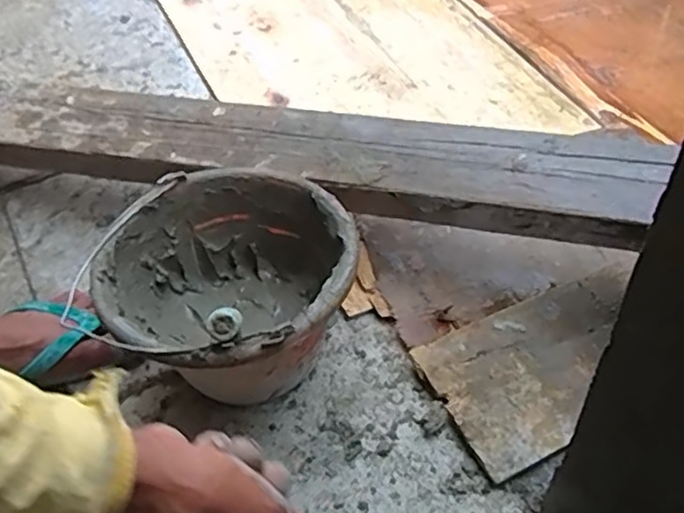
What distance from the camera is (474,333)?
2.397 feet

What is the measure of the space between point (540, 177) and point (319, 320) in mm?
285

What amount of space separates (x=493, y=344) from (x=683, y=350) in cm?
42.3

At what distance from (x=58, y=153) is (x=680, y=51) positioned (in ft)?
3.386

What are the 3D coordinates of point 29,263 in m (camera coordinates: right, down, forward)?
(-0.393, 0.010, 0.858)

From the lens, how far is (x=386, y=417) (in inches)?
27.02

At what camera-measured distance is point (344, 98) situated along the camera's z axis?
3.511ft

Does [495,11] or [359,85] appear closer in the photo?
[359,85]

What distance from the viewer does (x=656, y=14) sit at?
123.3 cm

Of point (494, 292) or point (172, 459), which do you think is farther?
point (494, 292)

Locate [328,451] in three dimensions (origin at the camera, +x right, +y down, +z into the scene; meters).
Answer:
(-0.014, 0.200, 0.664)

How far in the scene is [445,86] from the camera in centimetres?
109.3

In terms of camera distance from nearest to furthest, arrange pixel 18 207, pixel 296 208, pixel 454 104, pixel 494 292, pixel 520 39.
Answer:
pixel 296 208 < pixel 494 292 < pixel 18 207 < pixel 454 104 < pixel 520 39

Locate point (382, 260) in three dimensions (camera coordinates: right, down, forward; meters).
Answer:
(0.050, 0.005, 0.803)

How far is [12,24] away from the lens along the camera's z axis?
4.045 ft

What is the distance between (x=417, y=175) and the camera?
713 mm

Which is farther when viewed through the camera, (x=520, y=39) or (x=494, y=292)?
(x=520, y=39)

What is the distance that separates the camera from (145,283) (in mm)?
697

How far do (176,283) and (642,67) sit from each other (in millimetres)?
884

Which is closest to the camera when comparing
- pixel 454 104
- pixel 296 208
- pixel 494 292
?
pixel 296 208

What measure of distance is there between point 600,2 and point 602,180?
778 millimetres

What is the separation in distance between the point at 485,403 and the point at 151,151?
0.480m

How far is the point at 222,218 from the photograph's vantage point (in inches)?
29.18
